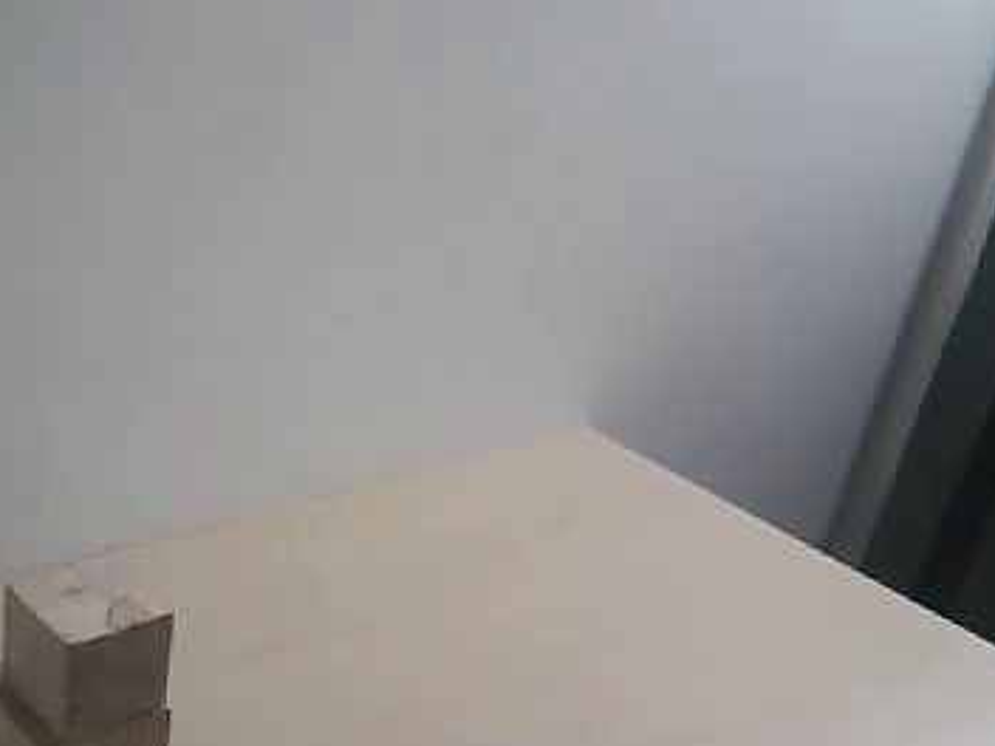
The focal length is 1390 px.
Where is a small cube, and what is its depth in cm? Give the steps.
Position in the image: (89, 645)
Edge pixels: (4, 651), (171, 651)
Size in pixels = 171 - 4 = 167 px
Physical size ≈ 5.3 cm
Distance = focal length × physical size / size in pixels = 1390 × 5.3 / 167 = 44.1 cm
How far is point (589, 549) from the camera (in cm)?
101.3
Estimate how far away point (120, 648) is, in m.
0.44
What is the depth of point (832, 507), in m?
1.70
